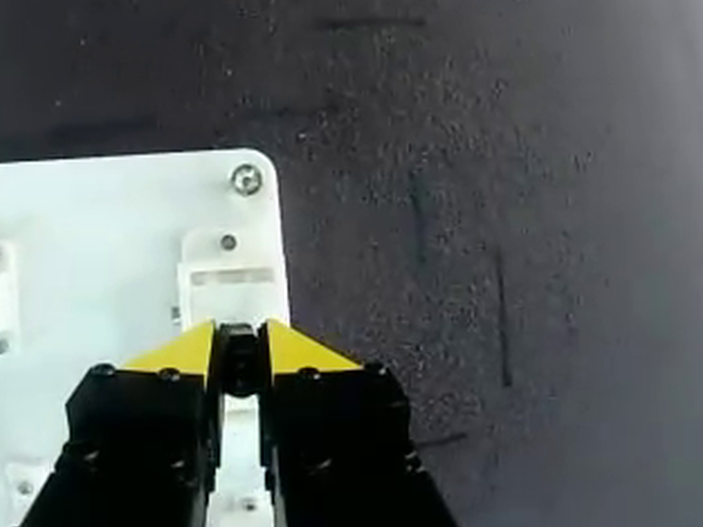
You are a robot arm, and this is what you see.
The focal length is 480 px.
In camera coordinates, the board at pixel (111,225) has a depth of 132 millimeters.
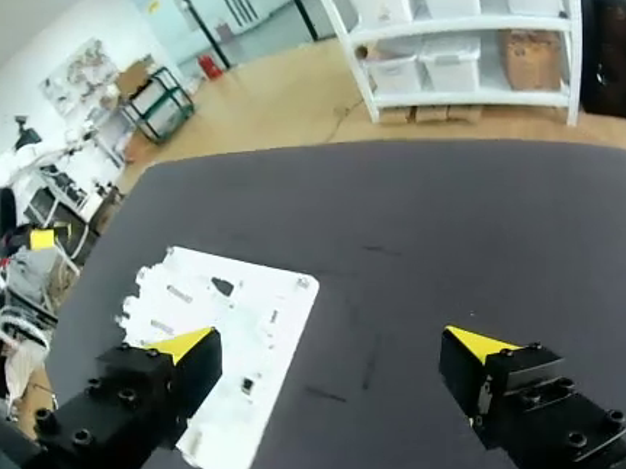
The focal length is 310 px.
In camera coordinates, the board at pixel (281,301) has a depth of 312 millimeters.
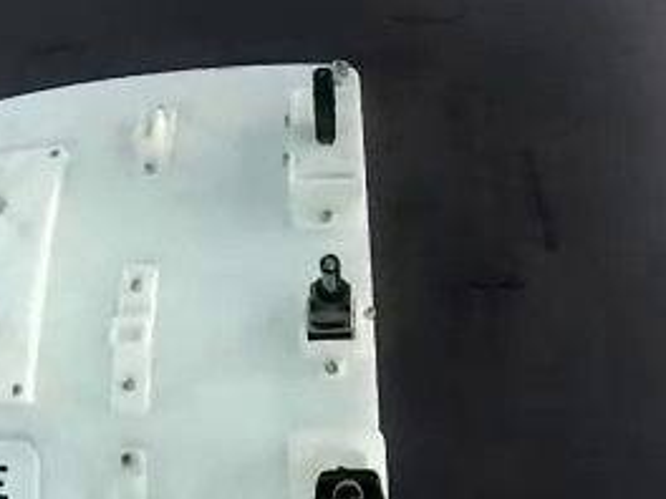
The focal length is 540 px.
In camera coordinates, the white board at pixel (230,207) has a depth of 223 millimeters.
